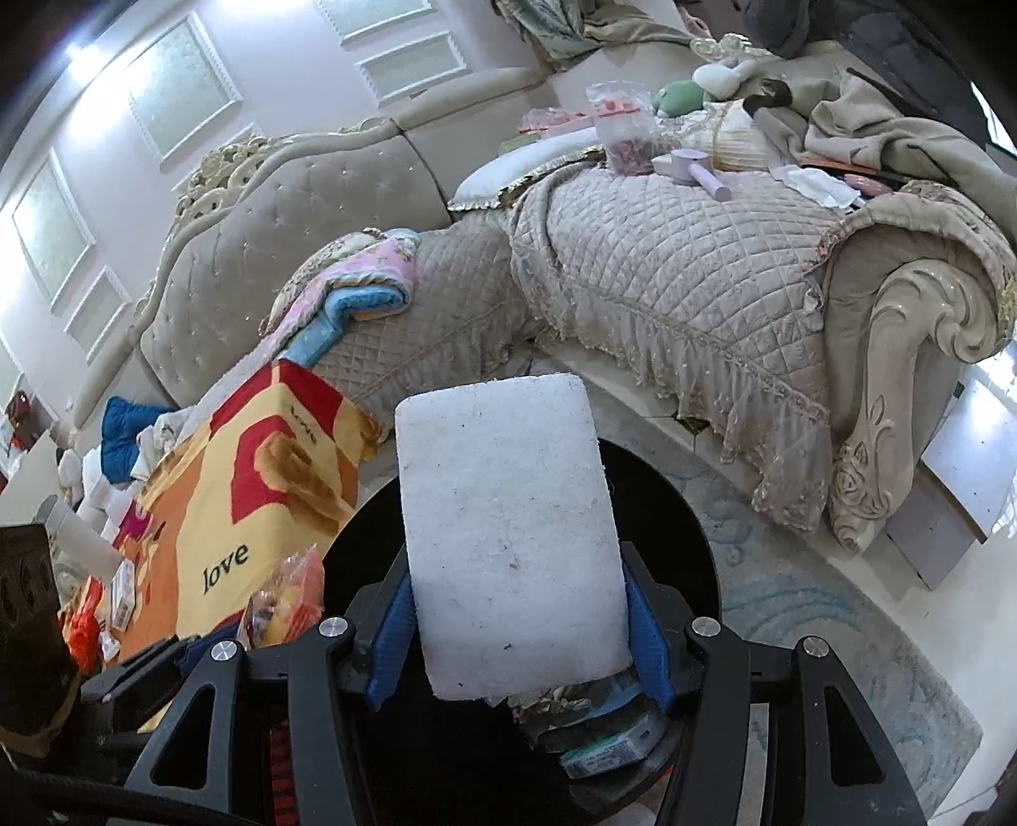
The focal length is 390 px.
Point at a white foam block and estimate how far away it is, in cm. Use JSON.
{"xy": [517, 577], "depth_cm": 9.5}
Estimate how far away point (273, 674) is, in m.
0.06
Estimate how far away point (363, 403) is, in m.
1.02
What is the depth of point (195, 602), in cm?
19.9
